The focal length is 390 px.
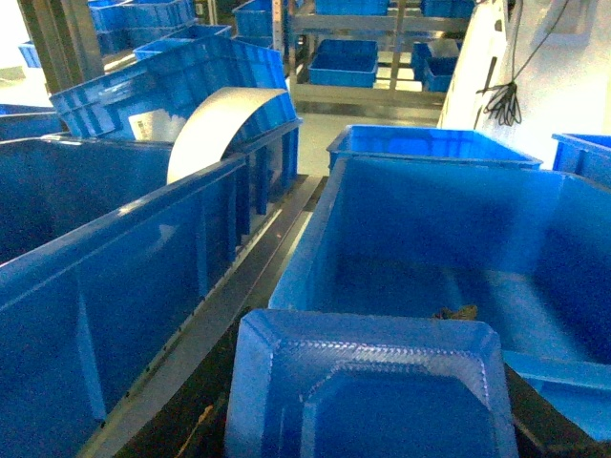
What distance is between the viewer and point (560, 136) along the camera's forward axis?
87.0cm

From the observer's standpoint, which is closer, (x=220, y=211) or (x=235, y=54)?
(x=220, y=211)

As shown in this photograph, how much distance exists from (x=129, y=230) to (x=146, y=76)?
37.9cm

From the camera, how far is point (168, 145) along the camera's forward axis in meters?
0.570

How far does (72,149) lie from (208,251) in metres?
0.297

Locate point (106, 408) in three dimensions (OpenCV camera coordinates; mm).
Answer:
(-164, 135, 302)

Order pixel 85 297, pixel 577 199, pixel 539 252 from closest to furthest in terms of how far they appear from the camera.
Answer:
pixel 85 297 < pixel 577 199 < pixel 539 252

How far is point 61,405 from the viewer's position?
26.2 cm

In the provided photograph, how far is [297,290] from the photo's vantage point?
0.208m

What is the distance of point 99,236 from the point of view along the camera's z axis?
0.849ft

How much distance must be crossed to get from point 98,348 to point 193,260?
17.1cm

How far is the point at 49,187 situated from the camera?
0.604 m

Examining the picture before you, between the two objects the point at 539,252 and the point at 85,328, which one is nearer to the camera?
the point at 85,328

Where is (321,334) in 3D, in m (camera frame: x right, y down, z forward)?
(0.001, 0.015, 0.062)

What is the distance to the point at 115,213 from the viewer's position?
29.0cm

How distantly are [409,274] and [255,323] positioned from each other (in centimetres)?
52.1

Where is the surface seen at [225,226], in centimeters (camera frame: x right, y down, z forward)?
(-12.3, -1.6, 53.5)

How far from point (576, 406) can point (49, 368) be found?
0.955 ft

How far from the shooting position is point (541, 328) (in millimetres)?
459

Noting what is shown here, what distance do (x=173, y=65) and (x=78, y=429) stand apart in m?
0.485

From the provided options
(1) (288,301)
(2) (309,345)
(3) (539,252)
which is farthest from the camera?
(3) (539,252)

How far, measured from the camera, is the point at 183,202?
391 millimetres

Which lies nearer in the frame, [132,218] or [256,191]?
[132,218]
